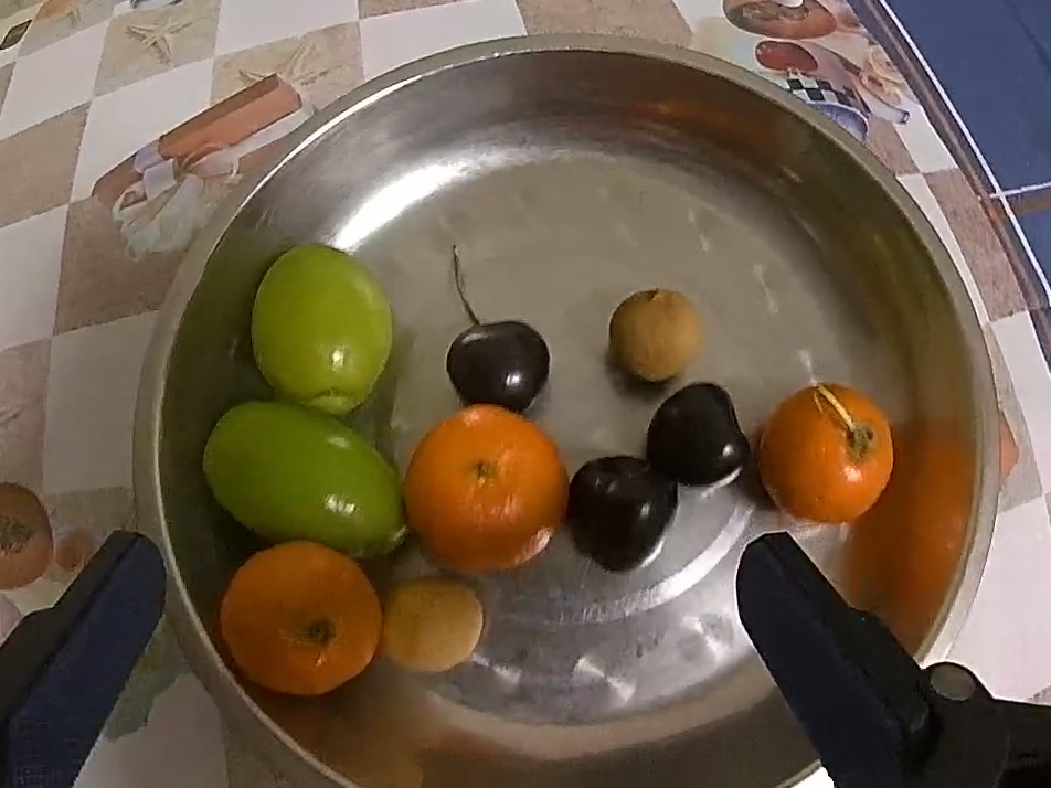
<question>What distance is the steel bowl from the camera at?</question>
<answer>Around 154mm</answer>
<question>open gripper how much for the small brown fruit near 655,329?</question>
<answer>Around 25mm</answer>
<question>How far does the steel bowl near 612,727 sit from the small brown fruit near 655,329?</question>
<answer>Around 107mm</answer>
